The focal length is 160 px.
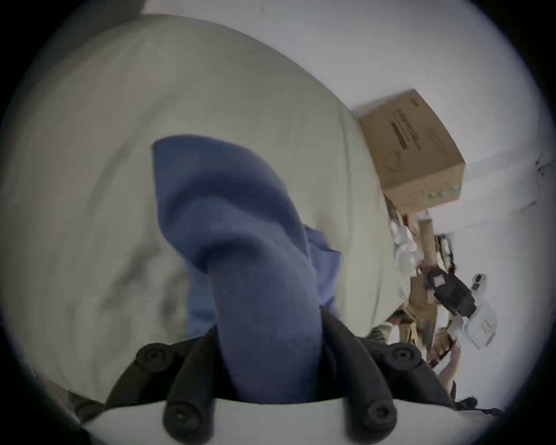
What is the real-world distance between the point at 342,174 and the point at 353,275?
1.005 ft

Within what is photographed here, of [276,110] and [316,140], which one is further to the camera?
[316,140]

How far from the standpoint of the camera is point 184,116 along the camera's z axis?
0.641 feet

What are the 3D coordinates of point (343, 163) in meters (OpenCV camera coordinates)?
(0.221, -0.204, 0.511)

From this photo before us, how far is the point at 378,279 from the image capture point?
20.51 inches

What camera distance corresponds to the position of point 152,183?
15.7 centimetres

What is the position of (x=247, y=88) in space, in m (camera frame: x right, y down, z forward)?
(-0.073, -0.321, 0.301)

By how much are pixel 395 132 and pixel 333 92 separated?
0.44 m

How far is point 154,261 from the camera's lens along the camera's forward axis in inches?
5.67

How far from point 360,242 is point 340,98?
909 mm

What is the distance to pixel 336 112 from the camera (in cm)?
67.8

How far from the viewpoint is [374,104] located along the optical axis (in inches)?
30.51

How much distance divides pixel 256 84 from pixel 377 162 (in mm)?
743

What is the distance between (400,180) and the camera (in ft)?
2.14

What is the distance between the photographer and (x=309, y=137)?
0.41 metres

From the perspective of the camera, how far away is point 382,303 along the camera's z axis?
530mm

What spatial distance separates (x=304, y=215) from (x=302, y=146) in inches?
7.12

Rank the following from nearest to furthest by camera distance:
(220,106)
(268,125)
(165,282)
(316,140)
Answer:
(165,282) → (220,106) → (268,125) → (316,140)

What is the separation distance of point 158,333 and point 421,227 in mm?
1972

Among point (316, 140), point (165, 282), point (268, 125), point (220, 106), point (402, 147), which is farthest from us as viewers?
point (402, 147)

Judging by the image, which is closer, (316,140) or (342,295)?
(342,295)

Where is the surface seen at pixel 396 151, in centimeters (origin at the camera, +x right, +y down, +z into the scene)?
(62.8, -38.5, 67.7)

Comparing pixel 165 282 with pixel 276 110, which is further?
pixel 276 110
